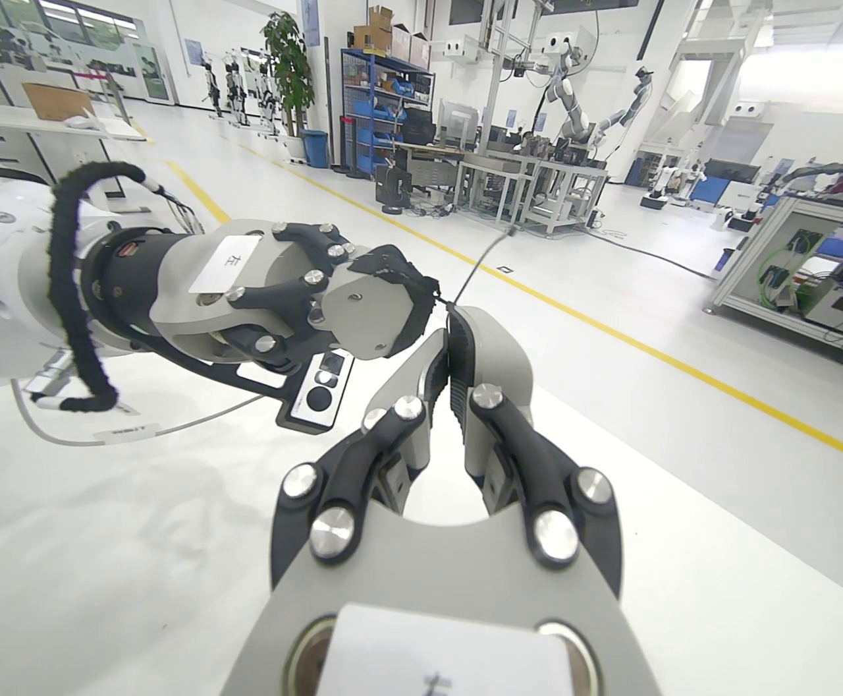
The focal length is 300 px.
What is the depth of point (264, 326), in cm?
13.2
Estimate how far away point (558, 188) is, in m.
3.61
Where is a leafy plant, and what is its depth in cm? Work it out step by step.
Location: (285, 42)
Opposite edges: (274, 77), (309, 68)
Span in the image = √((309 - 274)² + (77 - 68)²) = 36 px
Real span ≈ 51.7 cm
Depth = focal length × real span / span in the image = 300 × 51.7 / 36 = 430.8 cm
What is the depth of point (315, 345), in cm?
14.3
